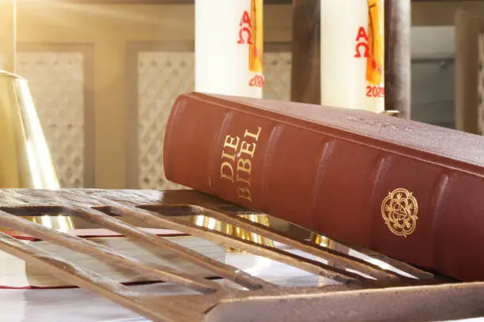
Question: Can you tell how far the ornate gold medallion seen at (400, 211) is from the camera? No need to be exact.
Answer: That's 78 cm.

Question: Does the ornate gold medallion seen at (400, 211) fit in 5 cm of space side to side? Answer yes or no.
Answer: Yes

